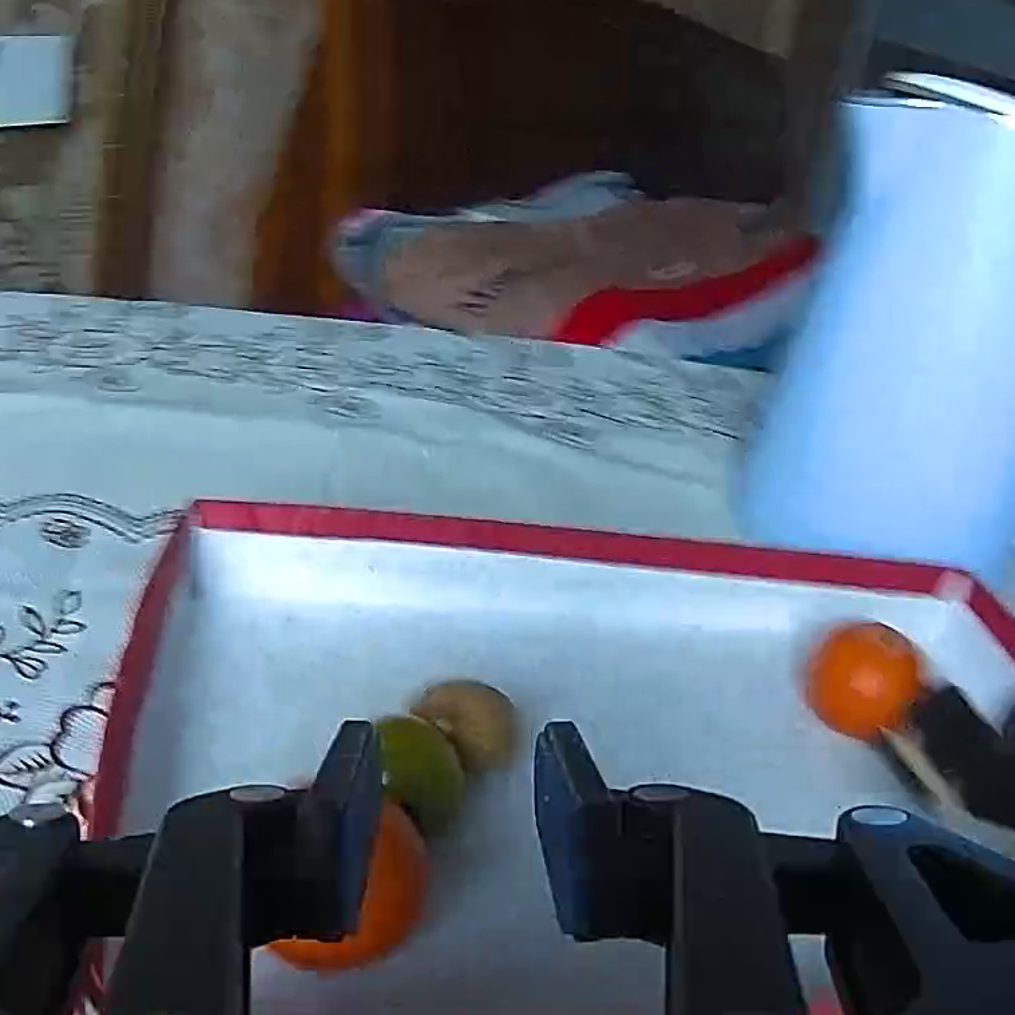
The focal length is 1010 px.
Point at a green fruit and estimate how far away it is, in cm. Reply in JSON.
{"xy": [425, 777], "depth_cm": 24.6}
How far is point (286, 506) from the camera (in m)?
0.328
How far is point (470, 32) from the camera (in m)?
1.300
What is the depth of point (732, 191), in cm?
222.4
